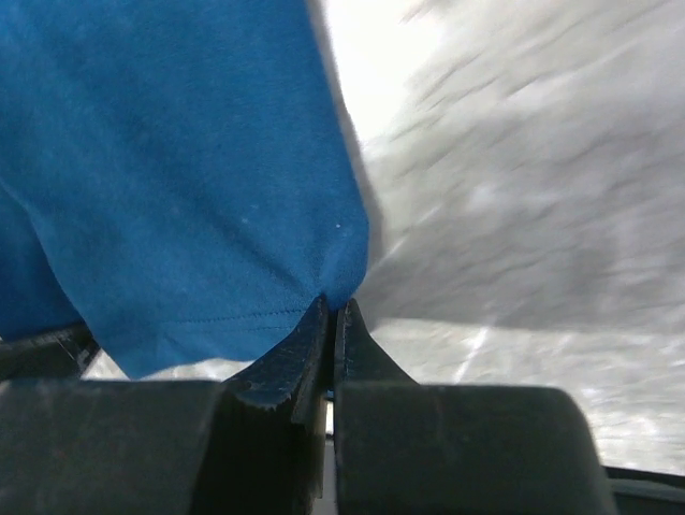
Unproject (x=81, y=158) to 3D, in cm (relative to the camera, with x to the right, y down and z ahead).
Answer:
(-8.6, -3.2, 13.9)

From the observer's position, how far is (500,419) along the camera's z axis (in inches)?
1.25

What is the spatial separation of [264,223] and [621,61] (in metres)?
0.100

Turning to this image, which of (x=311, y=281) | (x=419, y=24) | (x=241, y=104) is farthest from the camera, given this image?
(x=311, y=281)

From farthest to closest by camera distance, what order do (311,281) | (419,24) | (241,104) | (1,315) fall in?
(1,315) > (311,281) > (241,104) > (419,24)

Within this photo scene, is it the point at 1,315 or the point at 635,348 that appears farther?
the point at 1,315

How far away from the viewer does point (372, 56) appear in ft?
0.319

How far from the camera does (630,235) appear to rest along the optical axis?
0.106m

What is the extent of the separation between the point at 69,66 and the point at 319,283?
0.096m

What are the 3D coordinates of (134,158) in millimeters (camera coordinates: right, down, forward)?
(-65, -31, 133)

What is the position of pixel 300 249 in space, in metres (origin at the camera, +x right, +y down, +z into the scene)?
(-0.014, -0.002, 0.136)

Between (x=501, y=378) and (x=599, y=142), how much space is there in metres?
0.092

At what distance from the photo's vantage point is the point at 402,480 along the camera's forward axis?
2.9 centimetres

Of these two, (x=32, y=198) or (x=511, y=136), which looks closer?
(x=511, y=136)

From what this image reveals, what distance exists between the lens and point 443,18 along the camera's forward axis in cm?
8.8

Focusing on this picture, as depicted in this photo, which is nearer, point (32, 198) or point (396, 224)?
point (396, 224)

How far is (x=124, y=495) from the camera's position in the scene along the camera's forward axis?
0.029 m

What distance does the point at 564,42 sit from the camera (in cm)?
8.5

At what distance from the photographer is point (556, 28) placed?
0.275ft

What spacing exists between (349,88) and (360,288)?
6.7 centimetres

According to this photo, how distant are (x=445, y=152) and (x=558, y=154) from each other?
2.7 cm

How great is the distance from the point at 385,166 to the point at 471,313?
0.058 m

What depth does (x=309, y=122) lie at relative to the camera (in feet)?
0.361
